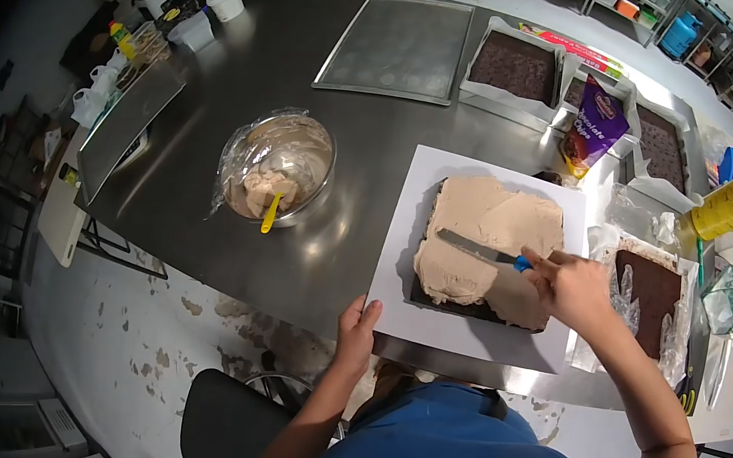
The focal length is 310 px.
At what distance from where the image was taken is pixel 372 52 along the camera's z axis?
2.363ft

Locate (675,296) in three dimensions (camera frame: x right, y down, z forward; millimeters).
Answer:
(640, 126, 399)

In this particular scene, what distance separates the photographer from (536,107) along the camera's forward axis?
52.6 centimetres

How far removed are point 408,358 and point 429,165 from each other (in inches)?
14.58

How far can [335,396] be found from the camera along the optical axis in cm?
35.1

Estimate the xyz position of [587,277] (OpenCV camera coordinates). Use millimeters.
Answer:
(233, 48, 269)

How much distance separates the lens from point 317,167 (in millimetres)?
615

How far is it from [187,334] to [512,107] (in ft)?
5.395

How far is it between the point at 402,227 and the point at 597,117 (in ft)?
1.340

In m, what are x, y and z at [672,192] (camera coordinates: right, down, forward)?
(0.668, -0.108, 0.439)

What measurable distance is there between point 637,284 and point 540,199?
1.018 ft

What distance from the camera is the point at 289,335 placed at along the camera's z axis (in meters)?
1.259

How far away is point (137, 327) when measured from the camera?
1395 mm

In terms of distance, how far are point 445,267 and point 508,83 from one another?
1.655ft

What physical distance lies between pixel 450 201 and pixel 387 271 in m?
0.131

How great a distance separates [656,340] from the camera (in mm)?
391

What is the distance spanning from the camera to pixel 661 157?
0.507 m

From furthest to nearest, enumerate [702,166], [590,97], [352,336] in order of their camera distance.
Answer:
[702,166] → [590,97] → [352,336]

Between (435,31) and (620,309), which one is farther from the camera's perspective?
(435,31)

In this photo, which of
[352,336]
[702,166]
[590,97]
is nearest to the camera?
[352,336]

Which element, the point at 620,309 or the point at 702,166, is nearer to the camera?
the point at 620,309

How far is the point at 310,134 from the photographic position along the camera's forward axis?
0.574 m

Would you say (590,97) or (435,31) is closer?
(590,97)
